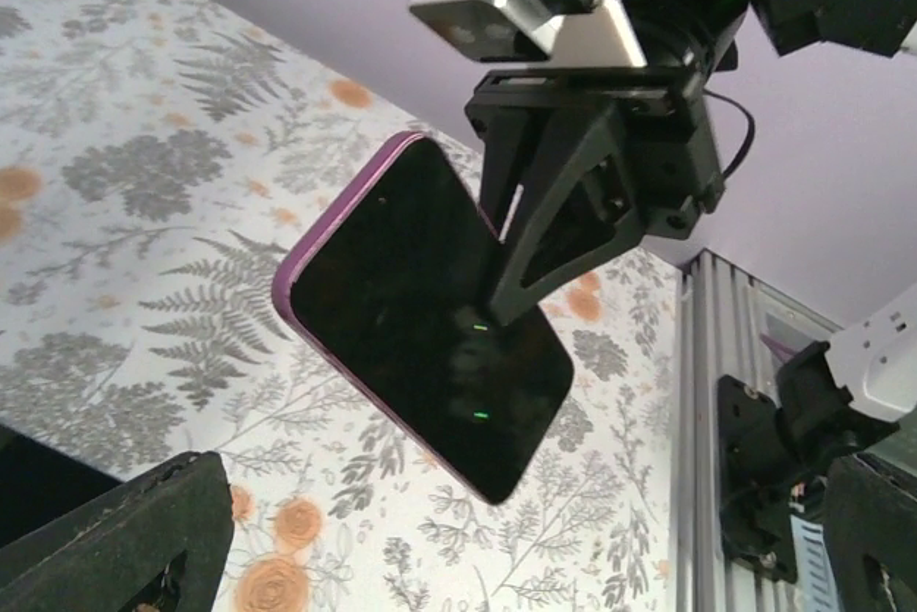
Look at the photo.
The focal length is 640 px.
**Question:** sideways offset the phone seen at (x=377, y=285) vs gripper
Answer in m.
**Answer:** Left 0.046m.

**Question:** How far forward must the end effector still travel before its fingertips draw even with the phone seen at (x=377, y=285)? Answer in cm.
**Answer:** 10.4cm.

